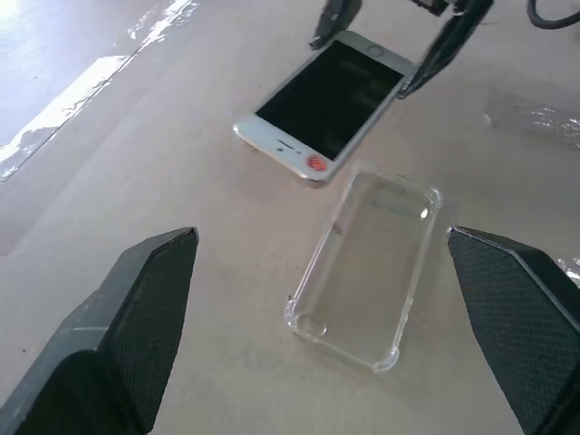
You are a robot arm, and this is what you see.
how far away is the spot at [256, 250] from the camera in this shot 7.9 inches
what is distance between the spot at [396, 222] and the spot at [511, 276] 5.6 inches
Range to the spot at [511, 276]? 2.9 inches
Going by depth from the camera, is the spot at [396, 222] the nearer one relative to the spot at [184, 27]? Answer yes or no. yes
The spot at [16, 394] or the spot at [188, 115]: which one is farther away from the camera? the spot at [188, 115]
